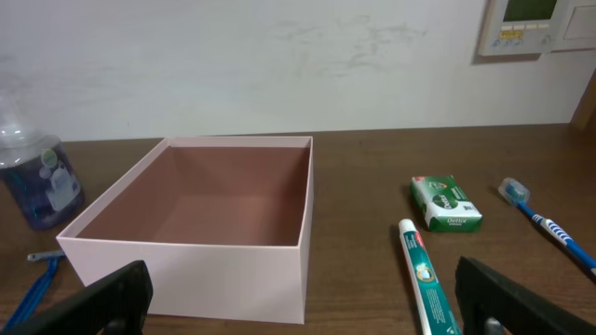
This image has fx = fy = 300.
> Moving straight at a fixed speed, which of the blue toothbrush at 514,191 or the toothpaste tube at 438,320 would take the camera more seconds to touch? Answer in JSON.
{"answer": "the blue toothbrush"}
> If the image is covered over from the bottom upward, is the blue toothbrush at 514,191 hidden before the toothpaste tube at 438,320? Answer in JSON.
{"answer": "no"}
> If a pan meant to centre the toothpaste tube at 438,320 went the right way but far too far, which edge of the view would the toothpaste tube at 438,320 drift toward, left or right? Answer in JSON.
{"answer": "left"}
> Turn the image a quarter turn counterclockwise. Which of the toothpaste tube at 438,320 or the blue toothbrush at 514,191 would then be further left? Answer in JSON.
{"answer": "the blue toothbrush"}
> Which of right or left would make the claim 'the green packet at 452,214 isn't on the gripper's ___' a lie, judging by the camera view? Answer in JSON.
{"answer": "right"}
